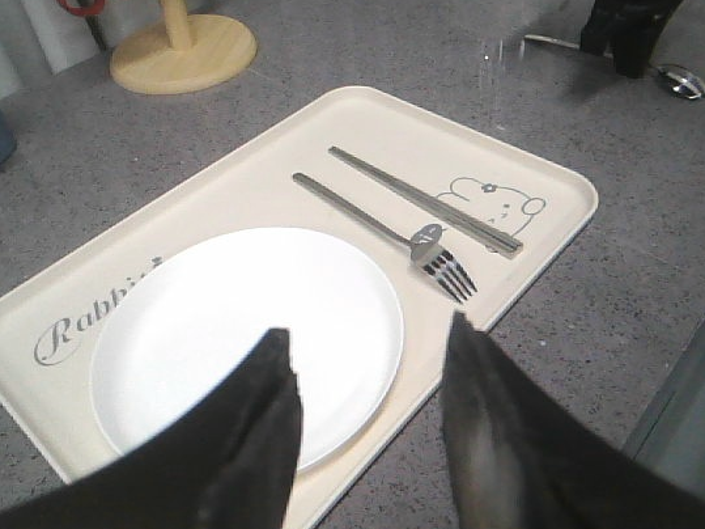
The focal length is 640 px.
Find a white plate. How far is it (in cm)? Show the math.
Position in the image: (187, 324)
Opposite edges: (102, 332), (399, 356)
Apparent size = √((399 − 102)² + (356 − 332)²) = 298 px
True size ≈ 18.0 cm
Depth = focal length × true size / apparent size = 640 × 18.0 / 298 = 38.7 cm
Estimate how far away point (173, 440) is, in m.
0.08
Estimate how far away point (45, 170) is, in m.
0.55
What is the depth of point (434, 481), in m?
0.33
